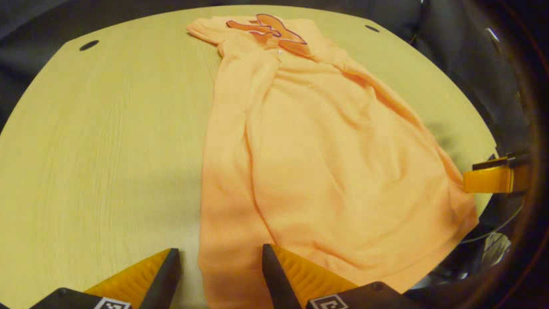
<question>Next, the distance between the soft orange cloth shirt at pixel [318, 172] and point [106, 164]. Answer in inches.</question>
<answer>8.8 inches</answer>
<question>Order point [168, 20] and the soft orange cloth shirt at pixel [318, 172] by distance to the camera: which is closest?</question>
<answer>the soft orange cloth shirt at pixel [318, 172]</answer>
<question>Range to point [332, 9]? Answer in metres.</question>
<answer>0.619 metres</answer>
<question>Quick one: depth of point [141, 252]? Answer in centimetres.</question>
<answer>13.9 centimetres</answer>
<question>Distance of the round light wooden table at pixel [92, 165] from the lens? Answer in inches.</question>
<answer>6.7 inches</answer>
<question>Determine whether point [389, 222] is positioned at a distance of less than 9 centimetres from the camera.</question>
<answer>no</answer>
